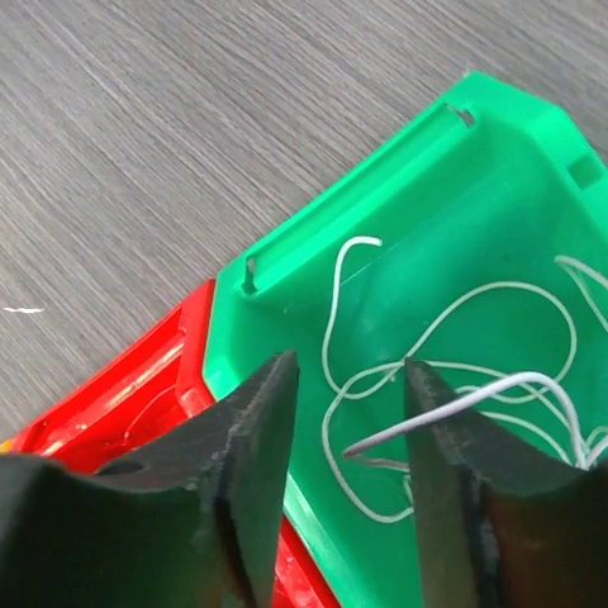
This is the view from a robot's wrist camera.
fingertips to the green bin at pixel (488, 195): 10.0 centimeters
